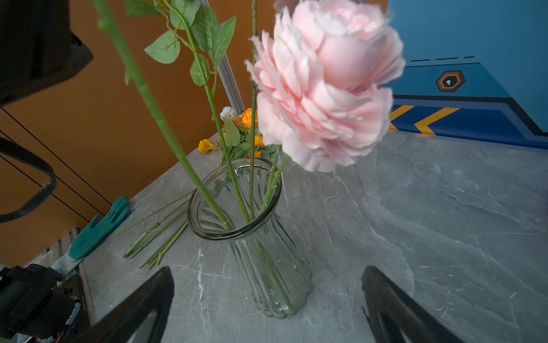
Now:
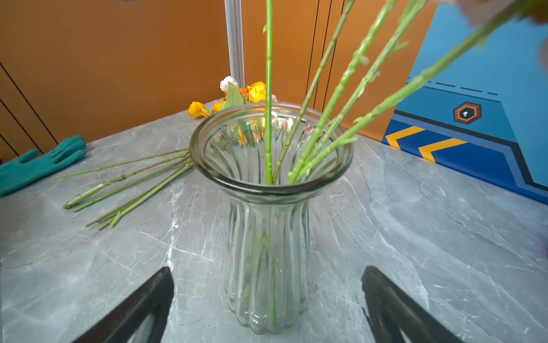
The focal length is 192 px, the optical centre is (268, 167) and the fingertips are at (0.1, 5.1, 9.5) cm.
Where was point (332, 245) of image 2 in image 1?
[327, 246]
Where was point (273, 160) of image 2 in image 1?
[244, 199]
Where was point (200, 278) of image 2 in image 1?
[223, 294]
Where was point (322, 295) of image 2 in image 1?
[319, 292]
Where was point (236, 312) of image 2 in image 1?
[261, 309]
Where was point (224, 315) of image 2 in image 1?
[242, 320]
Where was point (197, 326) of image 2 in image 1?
[224, 331]
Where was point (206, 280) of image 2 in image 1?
[227, 295]
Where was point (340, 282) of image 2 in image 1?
[334, 278]
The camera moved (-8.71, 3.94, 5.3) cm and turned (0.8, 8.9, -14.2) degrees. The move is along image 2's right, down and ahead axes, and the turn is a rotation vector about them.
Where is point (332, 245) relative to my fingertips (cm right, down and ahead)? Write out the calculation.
In image 1: (327, 246)
Lens distortion: small
Corrected for the turn = (327, 246) rotated by (-0.8, -8.9, 14.2) degrees = (275, 255)
Shift in x = 275 - 332 = -57 px
Pixels from centre = 275 - 268 = 7 px
Depth = (focal length × move right - pixels from centre × move ahead) / shift = (192 × (-8.71) - 7 × 5.3) / (-57) = (-1672.32 - 37.1) / (-57) = -1709.42 / (-57) = 30.0 cm
Right of the camera ≈ 10.1 cm
Down from the camera ≈ 11.4 cm
Offset = (right, down, depth) - fingertips = (10.1, 11.4, 30.0) - (0.1, 5.1, 9.5) = (10.0, 6.3, 20.5) cm
Between the fingers? no
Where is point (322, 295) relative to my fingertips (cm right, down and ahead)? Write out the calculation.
In image 1: (319, 292)
Lens distortion: small
Corrected for the turn = (319, 292) rotated by (-0.8, -8.9, 14.2) degrees = (257, 299)
Shift in x = 257 - 322 = -65 px
Pixels from centre = 257 - 268 = -11 px
Depth = (focal length × move right - pixels from centre × move ahead) / shift = (192 × (-8.71) - (-11) × 5.3) / (-65) = (-1672.32 - (-58.3)) / (-65) = -1614.02 / (-65) = 24.8 cm
Right of the camera ≈ 7.1 cm
Down from the camera ≈ 15.5 cm
Offset = (right, down, depth) - fingertips = (7.1, 15.5, 24.8) - (0.1, 5.1, 9.5) = (7.0, 10.4, 15.3) cm
Between the fingers? no
